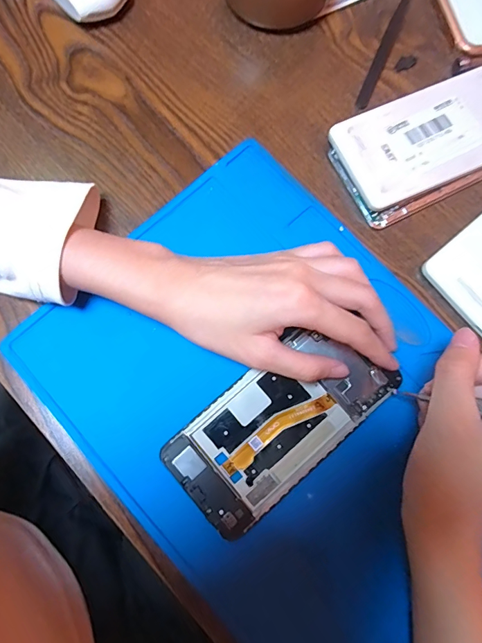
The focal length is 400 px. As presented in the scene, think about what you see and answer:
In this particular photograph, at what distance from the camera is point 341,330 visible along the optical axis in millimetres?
221

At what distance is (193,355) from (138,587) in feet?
0.89

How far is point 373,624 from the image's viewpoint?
23.7cm

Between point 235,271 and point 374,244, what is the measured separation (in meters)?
0.12

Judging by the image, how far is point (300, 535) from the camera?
247 mm

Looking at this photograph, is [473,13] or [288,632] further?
[473,13]

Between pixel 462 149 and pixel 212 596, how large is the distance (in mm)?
336

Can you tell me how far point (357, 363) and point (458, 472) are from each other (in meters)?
0.08

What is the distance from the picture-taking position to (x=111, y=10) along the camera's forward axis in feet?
0.99

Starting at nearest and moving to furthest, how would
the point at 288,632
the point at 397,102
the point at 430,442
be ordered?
the point at 430,442 < the point at 288,632 < the point at 397,102

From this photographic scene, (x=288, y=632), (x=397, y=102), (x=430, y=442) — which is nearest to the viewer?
(x=430, y=442)

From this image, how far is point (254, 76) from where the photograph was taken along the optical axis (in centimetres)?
30.6

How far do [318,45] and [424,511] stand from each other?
33.3 centimetres

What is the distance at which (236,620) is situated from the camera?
0.775 ft

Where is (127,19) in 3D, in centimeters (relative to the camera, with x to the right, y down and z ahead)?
(-9.0, -23.8, 31.1)

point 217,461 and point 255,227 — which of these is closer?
point 217,461

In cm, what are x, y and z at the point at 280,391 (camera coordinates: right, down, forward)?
(2.5, 4.5, 25.8)

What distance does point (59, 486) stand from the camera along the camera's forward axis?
1.372 feet

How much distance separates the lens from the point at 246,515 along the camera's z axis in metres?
0.24

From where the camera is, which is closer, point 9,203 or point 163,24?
point 9,203

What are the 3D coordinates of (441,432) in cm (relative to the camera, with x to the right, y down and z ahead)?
(10.3, 5.7, 21.0)

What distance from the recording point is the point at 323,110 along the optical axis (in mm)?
305

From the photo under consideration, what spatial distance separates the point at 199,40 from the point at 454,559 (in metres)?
0.38
